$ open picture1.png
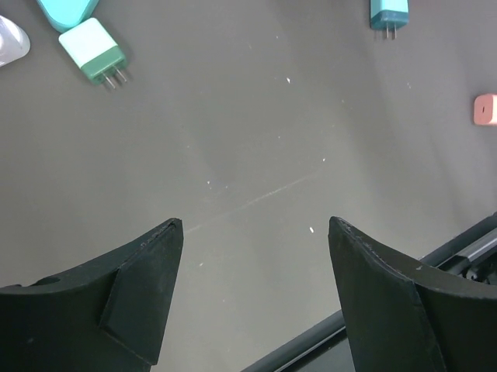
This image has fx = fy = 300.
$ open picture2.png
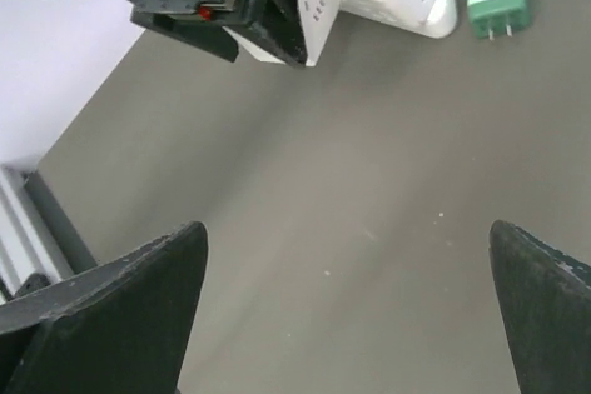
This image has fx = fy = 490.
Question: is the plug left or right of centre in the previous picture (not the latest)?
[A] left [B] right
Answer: A

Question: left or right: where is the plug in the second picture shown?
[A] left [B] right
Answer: B

